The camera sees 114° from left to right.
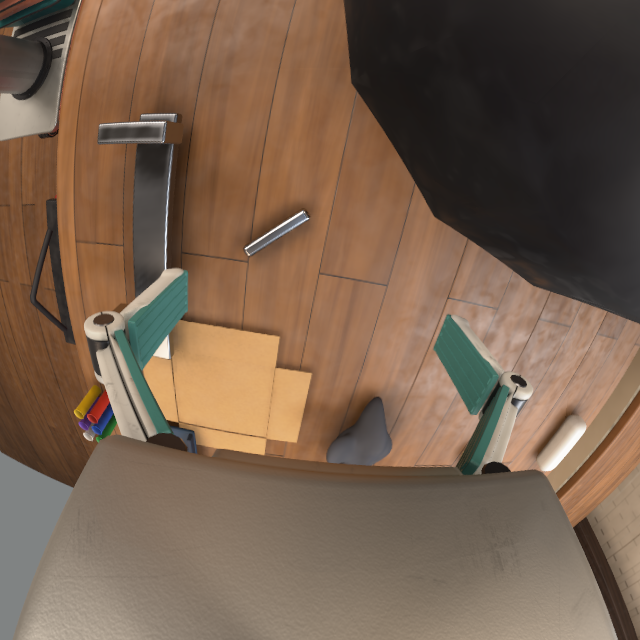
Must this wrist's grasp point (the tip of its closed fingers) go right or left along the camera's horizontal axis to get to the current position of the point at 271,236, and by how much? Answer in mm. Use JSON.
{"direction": "left", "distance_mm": 61}

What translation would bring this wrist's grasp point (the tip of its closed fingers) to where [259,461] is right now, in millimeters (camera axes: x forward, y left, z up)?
(-116, 11, -32)

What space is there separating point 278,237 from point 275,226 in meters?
0.01

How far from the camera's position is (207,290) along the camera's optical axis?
0.45 m

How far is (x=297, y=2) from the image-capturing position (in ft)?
0.86

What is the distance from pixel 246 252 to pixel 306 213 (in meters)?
0.09

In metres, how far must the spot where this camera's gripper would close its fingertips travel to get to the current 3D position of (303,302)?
0.29

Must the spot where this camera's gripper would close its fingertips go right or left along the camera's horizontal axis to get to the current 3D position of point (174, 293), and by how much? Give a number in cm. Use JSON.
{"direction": "left", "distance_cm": 6.9}

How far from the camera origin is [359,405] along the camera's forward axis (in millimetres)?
563

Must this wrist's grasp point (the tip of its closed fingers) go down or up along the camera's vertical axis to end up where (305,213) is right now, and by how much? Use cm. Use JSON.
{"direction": "up", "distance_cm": 12.8}

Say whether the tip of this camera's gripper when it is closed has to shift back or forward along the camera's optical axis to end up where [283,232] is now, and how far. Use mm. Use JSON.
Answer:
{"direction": "forward", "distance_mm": 225}

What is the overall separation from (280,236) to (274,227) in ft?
0.05

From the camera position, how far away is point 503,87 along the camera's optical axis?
0.254 ft

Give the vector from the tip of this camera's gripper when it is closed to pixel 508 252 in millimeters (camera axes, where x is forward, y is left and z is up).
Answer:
(10, -124, 39)

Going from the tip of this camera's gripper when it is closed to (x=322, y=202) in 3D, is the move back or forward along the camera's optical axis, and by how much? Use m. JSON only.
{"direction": "forward", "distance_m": 0.224}

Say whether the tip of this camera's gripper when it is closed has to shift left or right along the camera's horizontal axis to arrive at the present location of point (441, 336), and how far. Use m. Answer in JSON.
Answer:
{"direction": "right", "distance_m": 0.071}

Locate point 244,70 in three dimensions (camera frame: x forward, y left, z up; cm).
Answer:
(30.8, 9.4, 31.1)

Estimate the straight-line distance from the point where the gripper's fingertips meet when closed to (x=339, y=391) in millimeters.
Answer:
397

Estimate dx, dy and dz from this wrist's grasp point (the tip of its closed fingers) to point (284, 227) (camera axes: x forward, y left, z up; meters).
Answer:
(0.221, 0.044, 0.112)

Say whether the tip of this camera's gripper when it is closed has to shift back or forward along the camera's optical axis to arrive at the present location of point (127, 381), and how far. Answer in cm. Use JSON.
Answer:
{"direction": "back", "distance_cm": 9.0}
